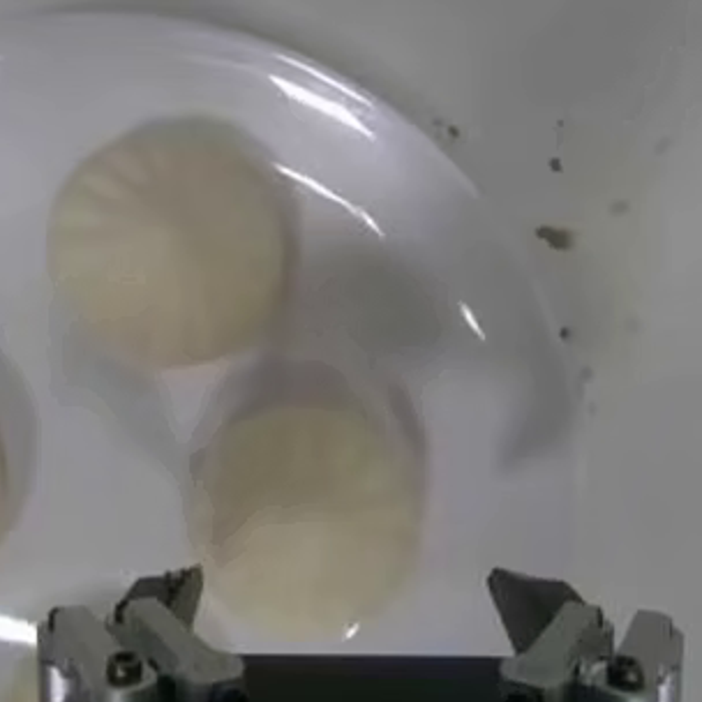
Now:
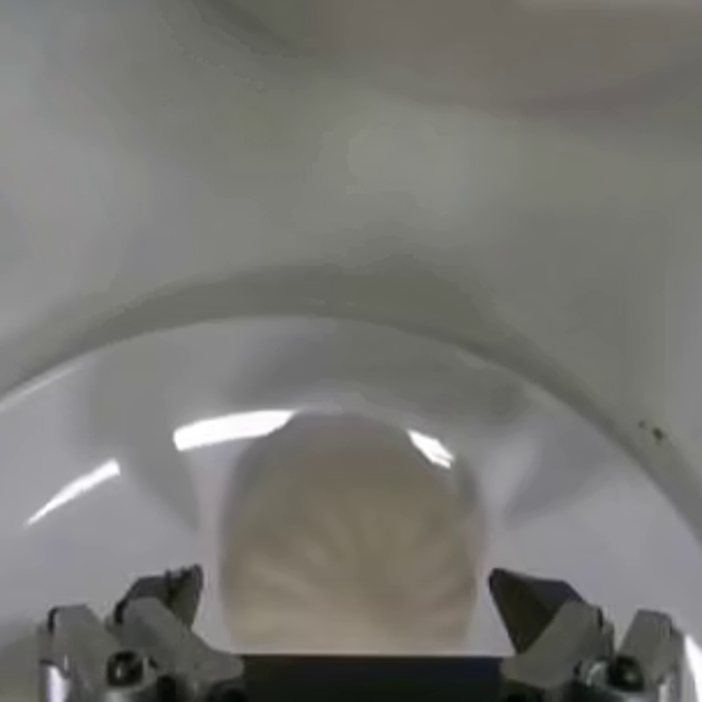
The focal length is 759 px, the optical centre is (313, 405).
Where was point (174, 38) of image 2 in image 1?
out of view
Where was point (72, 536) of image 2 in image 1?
out of view
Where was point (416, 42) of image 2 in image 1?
out of view
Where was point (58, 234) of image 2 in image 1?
out of view
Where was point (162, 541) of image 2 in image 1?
out of view
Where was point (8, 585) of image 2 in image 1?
out of view
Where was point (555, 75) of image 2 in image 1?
out of view
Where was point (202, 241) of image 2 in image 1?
out of view
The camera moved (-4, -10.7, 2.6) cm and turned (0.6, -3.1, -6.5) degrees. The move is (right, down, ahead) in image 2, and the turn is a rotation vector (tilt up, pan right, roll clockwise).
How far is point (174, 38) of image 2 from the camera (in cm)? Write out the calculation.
In image 1: out of view, so can't triangulate
Depth ≈ 25.9 cm
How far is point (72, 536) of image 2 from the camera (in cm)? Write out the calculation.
In image 1: out of view, so can't triangulate
Depth ≈ 24.0 cm
